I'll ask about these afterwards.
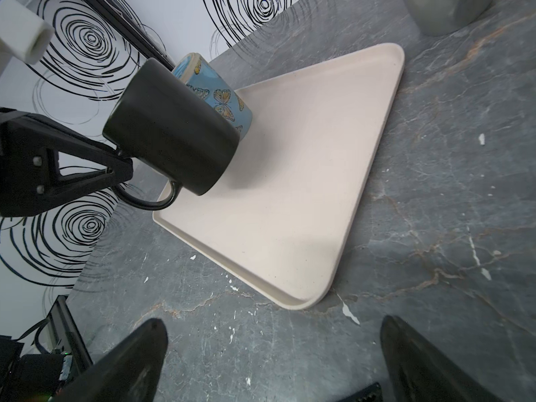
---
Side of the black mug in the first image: left.
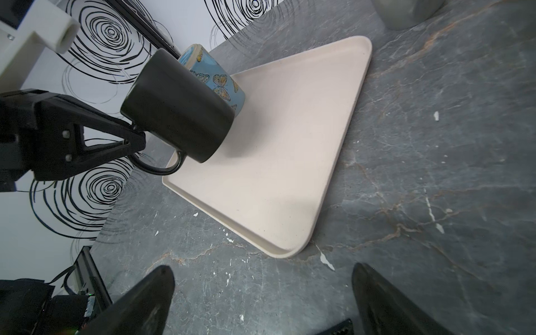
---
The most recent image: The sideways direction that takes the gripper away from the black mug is right.
